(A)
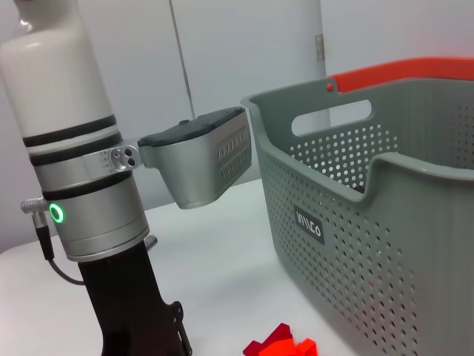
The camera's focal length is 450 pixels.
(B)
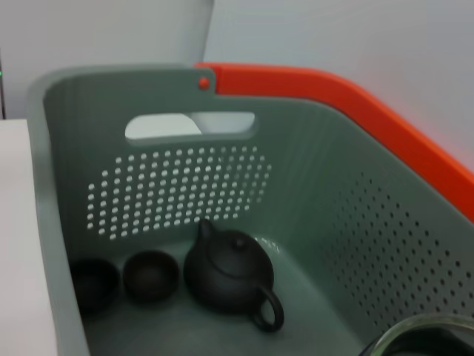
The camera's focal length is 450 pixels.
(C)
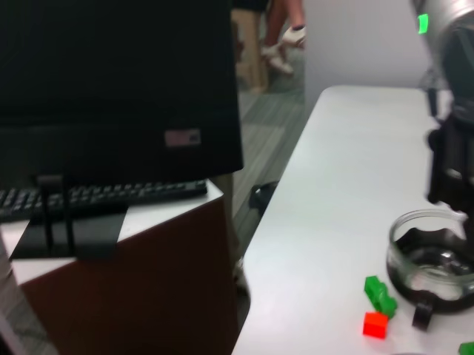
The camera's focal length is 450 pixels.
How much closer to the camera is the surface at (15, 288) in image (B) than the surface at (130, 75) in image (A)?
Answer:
0.362 meters
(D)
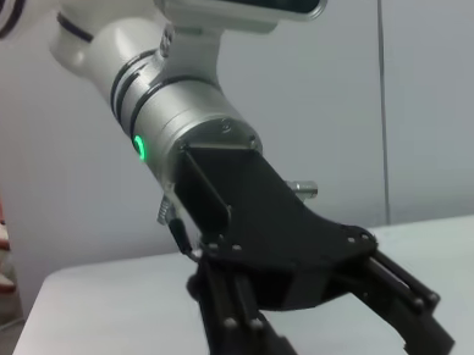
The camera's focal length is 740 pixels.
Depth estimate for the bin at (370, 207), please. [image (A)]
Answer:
0.284 meters
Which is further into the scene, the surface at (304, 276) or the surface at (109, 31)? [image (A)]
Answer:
The surface at (109, 31)
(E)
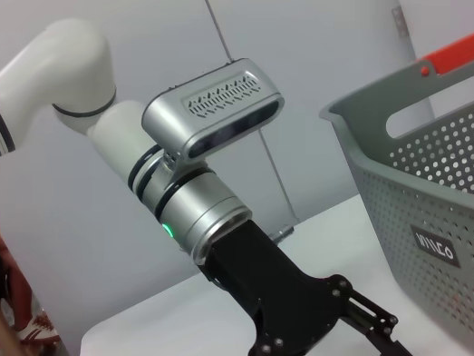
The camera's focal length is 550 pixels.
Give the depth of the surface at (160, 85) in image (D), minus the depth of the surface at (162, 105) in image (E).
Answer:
0.061 meters
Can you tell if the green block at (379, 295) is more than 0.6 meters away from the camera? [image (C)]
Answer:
No
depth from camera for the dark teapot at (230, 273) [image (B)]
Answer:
0.371 meters
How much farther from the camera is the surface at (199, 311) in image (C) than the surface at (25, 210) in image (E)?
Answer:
0.129 meters
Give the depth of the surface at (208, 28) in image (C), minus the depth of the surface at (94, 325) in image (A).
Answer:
0.108 meters
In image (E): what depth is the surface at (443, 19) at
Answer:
0.709 meters
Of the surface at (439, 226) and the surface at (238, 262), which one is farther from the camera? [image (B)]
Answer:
The surface at (238, 262)
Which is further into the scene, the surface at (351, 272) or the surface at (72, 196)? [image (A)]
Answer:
The surface at (351, 272)
